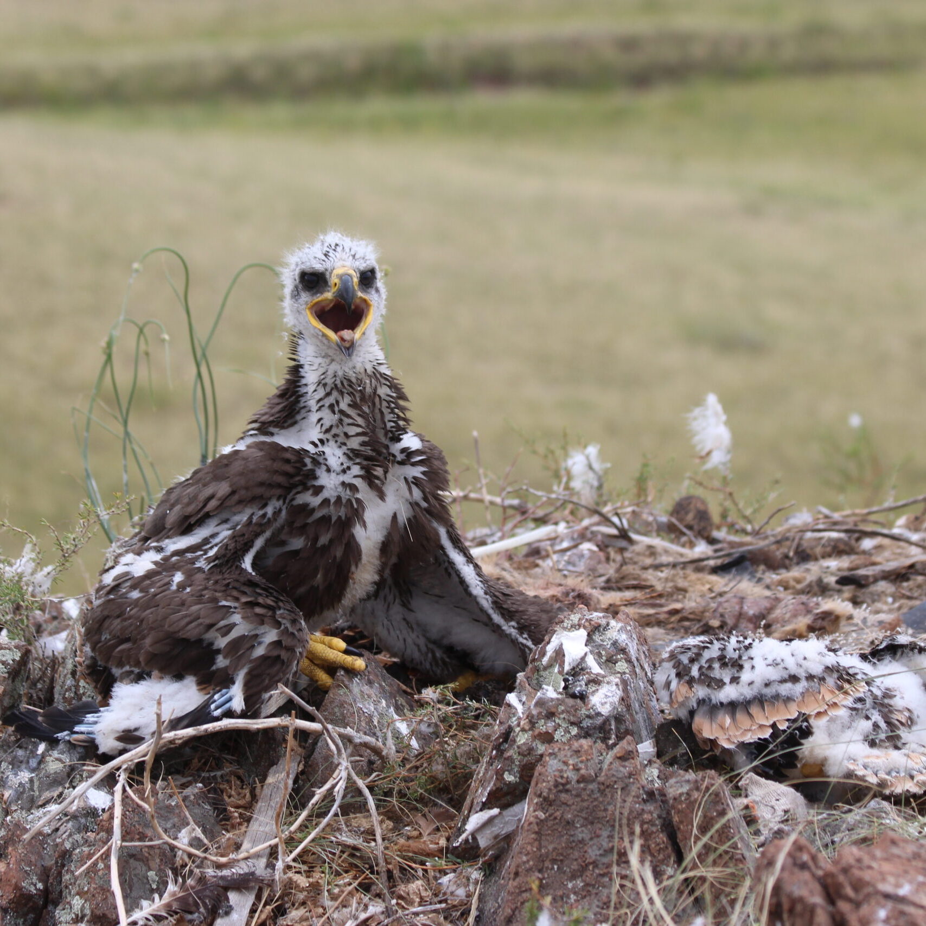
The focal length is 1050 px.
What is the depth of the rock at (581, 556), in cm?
425.8
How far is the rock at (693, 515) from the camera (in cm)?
449.6
